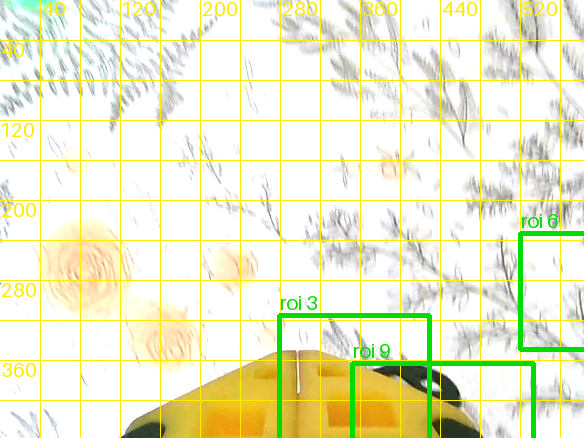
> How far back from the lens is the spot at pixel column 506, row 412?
about 157 millimetres
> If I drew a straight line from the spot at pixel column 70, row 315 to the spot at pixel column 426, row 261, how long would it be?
about 137 millimetres
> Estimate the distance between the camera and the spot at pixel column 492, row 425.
about 158 millimetres
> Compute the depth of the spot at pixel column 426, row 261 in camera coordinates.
about 158 millimetres
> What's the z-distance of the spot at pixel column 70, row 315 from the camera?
about 167 millimetres
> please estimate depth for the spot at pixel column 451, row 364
about 158 millimetres
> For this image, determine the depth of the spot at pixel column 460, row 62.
about 155 millimetres
